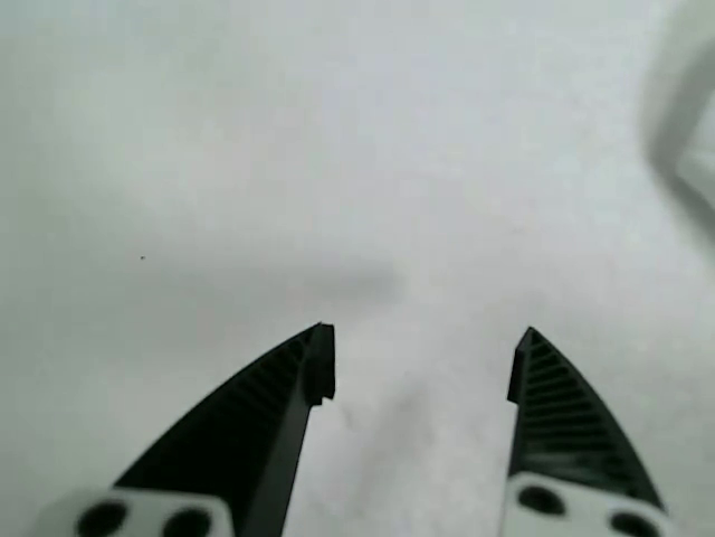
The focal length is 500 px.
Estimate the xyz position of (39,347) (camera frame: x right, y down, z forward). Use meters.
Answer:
(-0.110, 0.027, 0.175)

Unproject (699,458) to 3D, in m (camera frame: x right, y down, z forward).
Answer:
(0.115, 0.063, 0.169)

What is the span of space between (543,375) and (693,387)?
0.094 meters

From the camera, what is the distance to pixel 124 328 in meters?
0.173

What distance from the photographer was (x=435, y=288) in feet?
0.548

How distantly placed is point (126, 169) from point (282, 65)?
6.2 centimetres

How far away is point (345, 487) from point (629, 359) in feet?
0.343

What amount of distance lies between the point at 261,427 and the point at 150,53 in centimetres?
13.2

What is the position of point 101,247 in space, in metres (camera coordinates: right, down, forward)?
(-0.087, -0.007, 0.171)

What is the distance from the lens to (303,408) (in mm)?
115

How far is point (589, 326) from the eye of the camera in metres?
0.166

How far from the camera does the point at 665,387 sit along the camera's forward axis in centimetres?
16.7

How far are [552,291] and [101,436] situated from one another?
162 mm

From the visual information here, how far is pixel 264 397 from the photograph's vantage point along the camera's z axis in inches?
4.08

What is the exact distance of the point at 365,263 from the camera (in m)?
0.167

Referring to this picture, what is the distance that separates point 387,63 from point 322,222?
5.4 cm

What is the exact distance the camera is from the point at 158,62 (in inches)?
6.50

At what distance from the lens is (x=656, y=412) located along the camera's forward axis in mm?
168
